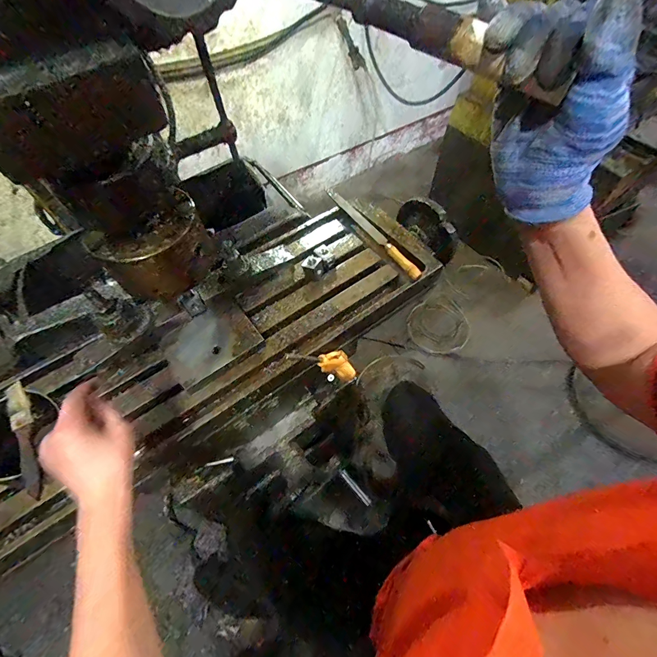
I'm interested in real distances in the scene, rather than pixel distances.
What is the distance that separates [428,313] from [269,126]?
114.2 centimetres

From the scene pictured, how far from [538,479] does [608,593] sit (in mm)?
1262

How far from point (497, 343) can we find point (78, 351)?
136.4cm

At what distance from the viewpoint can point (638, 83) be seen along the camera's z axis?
10.08 inches

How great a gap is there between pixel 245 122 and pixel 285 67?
27.3 centimetres

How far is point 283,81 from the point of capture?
1472 mm

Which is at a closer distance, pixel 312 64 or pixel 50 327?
pixel 50 327

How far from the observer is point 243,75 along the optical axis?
4.516ft

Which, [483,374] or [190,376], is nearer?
[190,376]

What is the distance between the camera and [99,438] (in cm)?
33.7

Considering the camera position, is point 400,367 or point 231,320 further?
point 400,367

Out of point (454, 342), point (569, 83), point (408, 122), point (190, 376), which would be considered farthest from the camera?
point (408, 122)

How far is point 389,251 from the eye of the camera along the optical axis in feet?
1.976

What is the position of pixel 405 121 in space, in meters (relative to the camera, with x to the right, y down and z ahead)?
(0.453, -1.216, 1.998)

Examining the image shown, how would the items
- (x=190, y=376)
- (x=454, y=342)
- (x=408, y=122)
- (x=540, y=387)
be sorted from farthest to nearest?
(x=408, y=122), (x=454, y=342), (x=540, y=387), (x=190, y=376)

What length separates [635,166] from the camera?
1.075 ft

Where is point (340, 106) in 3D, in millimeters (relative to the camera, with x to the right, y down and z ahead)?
(62, -1129, 1737)

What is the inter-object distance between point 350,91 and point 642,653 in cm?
203.0

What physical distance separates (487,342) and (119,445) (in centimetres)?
135.3

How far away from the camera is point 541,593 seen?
0.198 meters

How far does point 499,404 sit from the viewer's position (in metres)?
1.310

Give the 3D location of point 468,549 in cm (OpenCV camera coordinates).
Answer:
(13.5, 21.2, 32.7)

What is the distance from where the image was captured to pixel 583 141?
19.4 centimetres
